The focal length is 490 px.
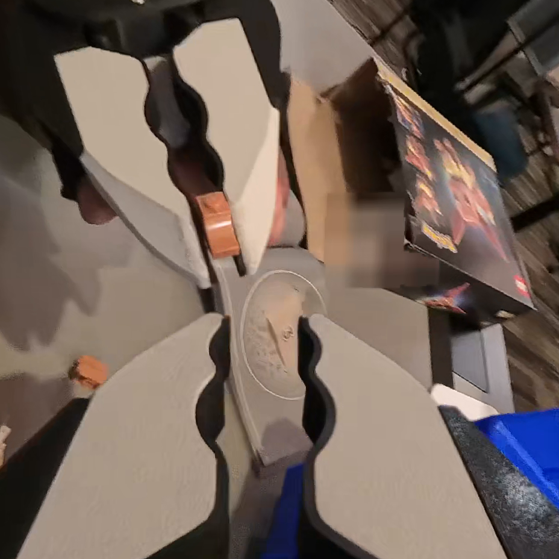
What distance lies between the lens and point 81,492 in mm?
70

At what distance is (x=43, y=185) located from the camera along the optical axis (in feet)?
1.088

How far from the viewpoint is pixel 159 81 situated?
0.199 meters

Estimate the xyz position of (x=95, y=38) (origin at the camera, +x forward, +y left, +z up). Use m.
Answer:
(0.182, 0.065, 0.082)

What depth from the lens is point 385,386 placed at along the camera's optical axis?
9.9 cm

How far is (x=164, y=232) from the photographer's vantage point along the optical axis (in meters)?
0.149

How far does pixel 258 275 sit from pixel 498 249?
0.394m

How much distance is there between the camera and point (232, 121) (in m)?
0.165

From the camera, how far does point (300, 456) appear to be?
0.371 meters

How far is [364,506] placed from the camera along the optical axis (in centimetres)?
7.0

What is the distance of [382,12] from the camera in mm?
3786

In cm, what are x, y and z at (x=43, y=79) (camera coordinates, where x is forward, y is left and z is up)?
(16.7, 7.7, 6.3)

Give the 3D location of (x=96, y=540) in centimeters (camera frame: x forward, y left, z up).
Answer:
(6.2, 2.6, -3.7)
